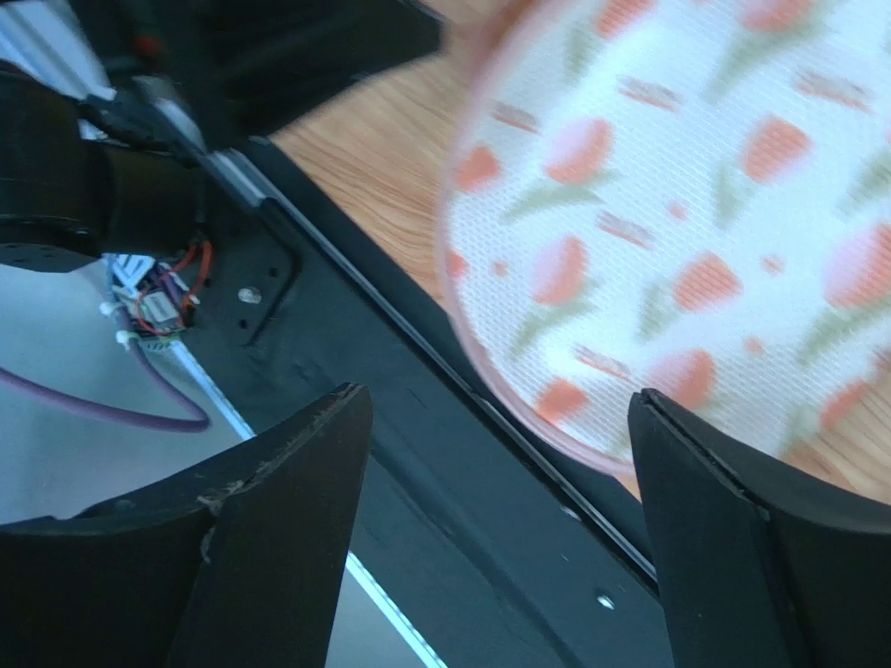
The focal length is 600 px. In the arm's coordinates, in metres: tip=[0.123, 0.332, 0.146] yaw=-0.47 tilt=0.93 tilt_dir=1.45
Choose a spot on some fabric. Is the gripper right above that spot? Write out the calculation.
Fabric: at (749, 168)
Going straight down, the gripper lands at: (602, 367)
Offset right in the picture ~ 0.054 m
Offset up in the picture ~ 0.070 m
Picture right, in the arm's axes = (cos(yaw), sin(yaw)) = (cos(-0.47), sin(-0.47)) = (0.892, -0.453)
Picture up, in the arm's axes = (-sin(yaw), cos(yaw)) = (0.453, 0.892)
Move = offset right * picture right + offset up * picture up = 0.054 * (0.892, -0.453) + 0.070 * (0.453, 0.892) = (0.080, 0.038) m
Goal = tip + move = (0.123, 0.332) + (0.080, 0.038) = (0.203, 0.370) m
Length of the move = sqrt(0.080**2 + 0.038**2) = 0.089 m
Lined up (within 0.02 m)? 0.089 >= 0.02, so no
